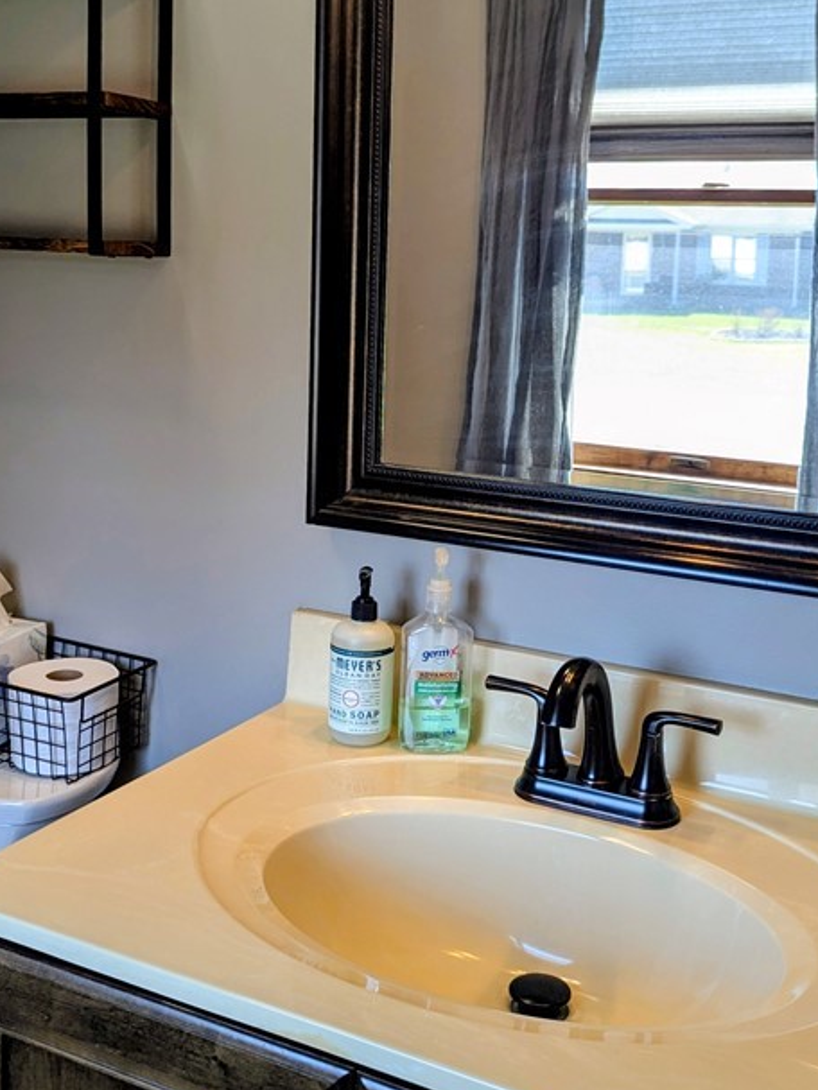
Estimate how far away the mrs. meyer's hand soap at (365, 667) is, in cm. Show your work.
Opposite edges: (365, 567), (358, 746)
Real span ≈ 18.5 cm
Apparent span = √((365 - 358)² + (746 - 567)²) = 179 px
Focal length ≈ 1270 px
Depth = focal length × real span / apparent span = 1270 × 18.5 / 179 = 131.3 cm
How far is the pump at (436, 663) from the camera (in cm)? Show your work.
Opposite edges: (438, 548), (437, 754)
Real span ≈ 20.8 cm
Apparent span = √((438 - 437)² + (754 - 548)²) = 206 px
Depth = focal length × real span / apparent span = 1270 × 20.8 / 206 = 128.2 cm
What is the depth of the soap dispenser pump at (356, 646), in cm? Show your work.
Opposite edges: (361, 568), (361, 747)
Real span ≈ 18.5 cm
Apparent span = 747 - 568 = 179 px
Depth = focal length × real span / apparent span = 1270 × 18.5 / 179 = 131.3 cm
